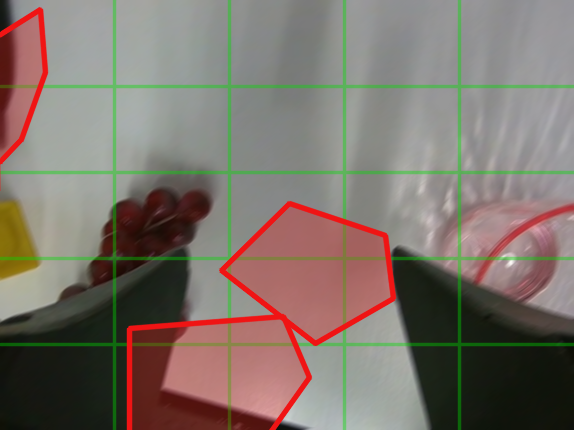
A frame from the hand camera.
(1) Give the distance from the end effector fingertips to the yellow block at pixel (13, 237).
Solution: 229 mm
